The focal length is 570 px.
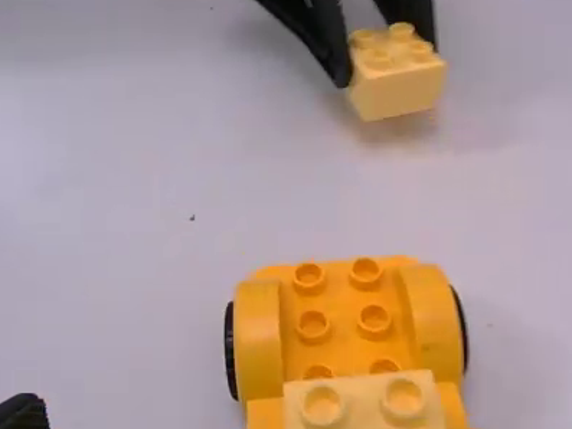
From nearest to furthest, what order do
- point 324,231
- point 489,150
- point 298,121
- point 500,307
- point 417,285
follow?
point 417,285
point 500,307
point 324,231
point 489,150
point 298,121

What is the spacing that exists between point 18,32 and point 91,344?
22.6 cm

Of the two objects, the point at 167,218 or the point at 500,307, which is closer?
the point at 500,307

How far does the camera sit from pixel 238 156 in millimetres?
232

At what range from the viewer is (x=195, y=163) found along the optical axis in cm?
23.1

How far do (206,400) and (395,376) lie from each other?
0.064 meters

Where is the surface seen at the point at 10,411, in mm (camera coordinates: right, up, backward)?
(-41, -30, -87)

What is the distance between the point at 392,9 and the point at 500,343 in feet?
0.498

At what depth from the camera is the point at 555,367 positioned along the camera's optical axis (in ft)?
0.513

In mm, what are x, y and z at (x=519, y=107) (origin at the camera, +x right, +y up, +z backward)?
(103, 47, -243)

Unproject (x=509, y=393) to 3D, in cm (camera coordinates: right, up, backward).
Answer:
(6.2, -4.9, -15.2)

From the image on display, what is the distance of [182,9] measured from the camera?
331 millimetres

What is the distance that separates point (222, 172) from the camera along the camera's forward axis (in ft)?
0.742

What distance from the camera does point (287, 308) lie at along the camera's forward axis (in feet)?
0.497

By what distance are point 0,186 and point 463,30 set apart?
0.764 ft

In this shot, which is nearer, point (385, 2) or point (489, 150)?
point (489, 150)

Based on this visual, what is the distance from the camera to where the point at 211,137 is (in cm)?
24.2

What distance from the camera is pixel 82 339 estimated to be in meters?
0.175

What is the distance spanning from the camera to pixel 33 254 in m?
0.202

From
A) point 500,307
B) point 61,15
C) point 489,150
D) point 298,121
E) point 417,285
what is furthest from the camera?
point 61,15

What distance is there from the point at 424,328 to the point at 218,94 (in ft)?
0.550

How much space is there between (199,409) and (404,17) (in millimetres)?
172
